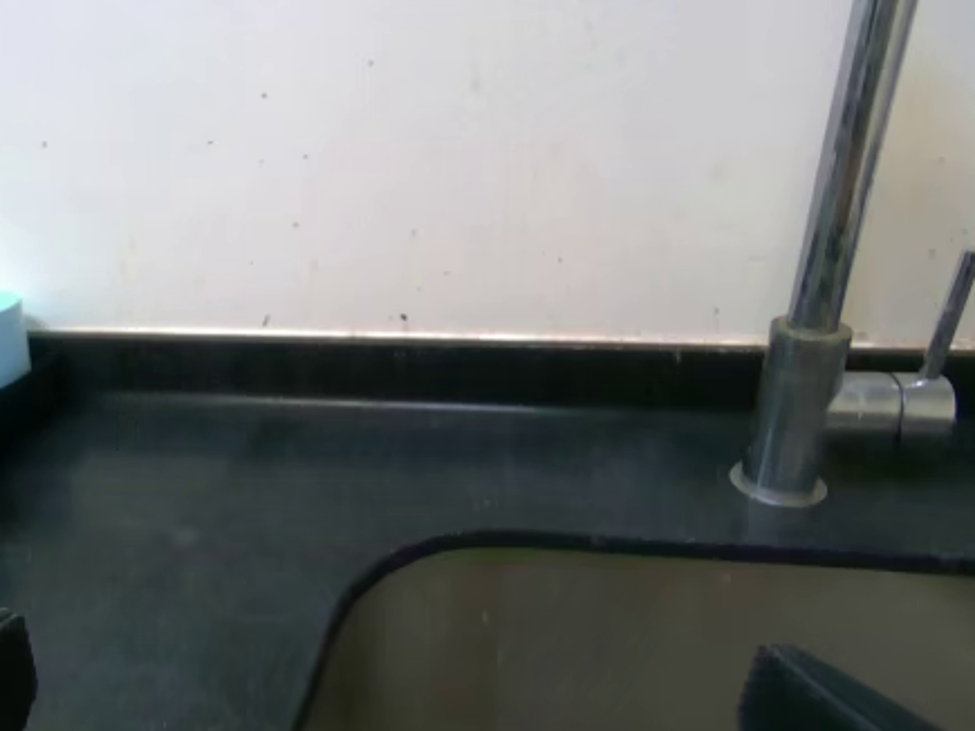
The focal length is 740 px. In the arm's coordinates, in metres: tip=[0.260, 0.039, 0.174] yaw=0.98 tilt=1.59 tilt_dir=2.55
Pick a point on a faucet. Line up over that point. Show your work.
Faucet: pixel (816, 400)
Spot straight below the gripper: below the picture
Gap right in the picture ≈ 0.208 m
Gap up in the picture ≈ 0.268 m
Picture right, in the arm's axes = (cos(yaw), sin(yaw)) = (cos(0.98), sin(0.98)) = (0.557, 0.830)
Picture up, in the arm's axes = (-sin(yaw), cos(yaw)) = (-0.830, 0.557)
Move = gap right × picture right + gap up × picture up = 0.208 × (0.557, 0.830) + 0.268 × (-0.830, 0.557) = (-0.107, 0.322) m
Goal = tip + move = (0.260, 0.039) + (-0.107, 0.322) = (0.153, 0.361) m
Distance to move = √((-0.107)² + 0.322²) = 0.339 m
Lined up before the move (within 0.02 m)? 0.339 ≥ 0.02, so no
